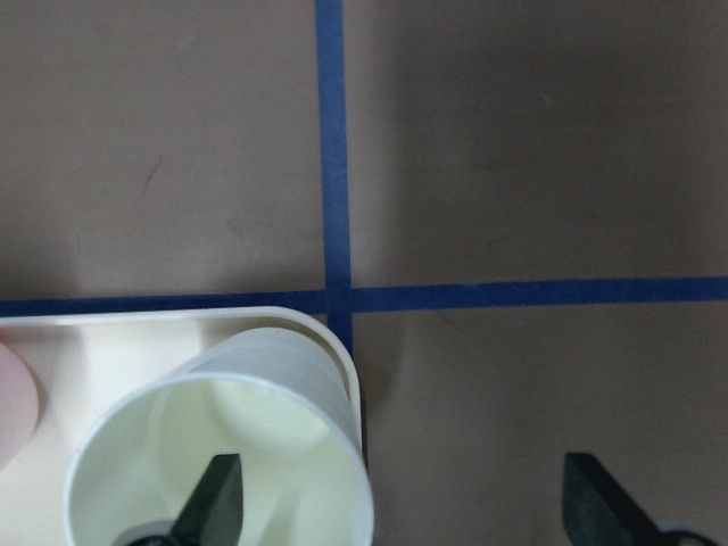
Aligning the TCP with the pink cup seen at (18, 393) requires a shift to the left.
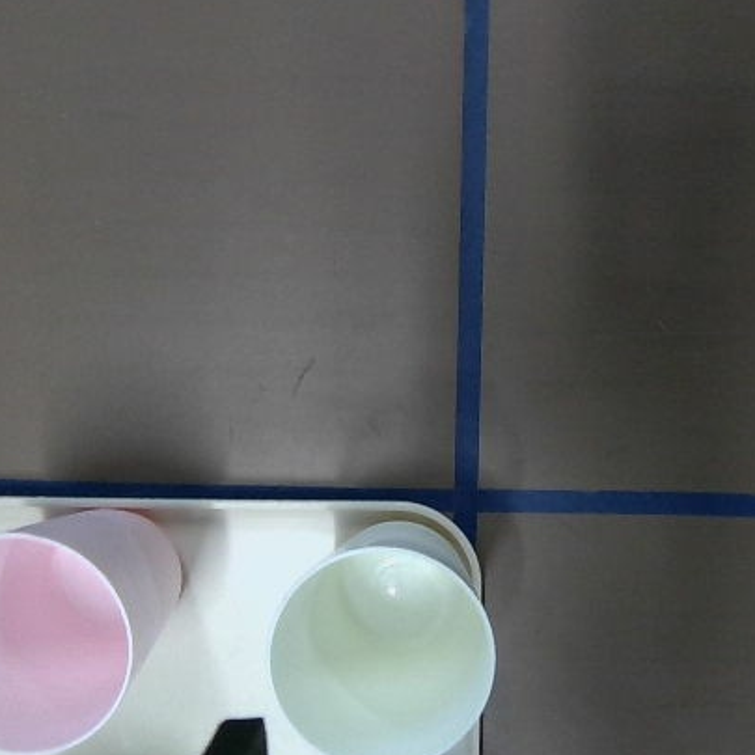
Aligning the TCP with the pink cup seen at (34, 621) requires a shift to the left.
